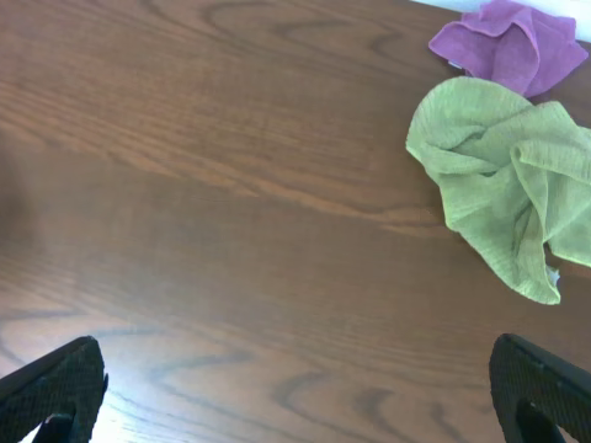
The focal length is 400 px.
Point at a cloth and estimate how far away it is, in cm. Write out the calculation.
Pixel: (511, 43)
Endpoints: (457, 22), (575, 67)
Size in the image = sqrt((575 - 457)^2 + (67 - 22)^2) = 126 px
Physical size ≈ 16.3 cm
Depth = focal length * physical size / size in the image = 400 * 16.3 / 126 = 51.7 cm
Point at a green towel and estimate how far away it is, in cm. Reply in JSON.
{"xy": [533, 191], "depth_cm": 43.1}
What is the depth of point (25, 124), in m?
0.505
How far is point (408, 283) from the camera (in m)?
0.473
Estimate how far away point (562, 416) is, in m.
0.068
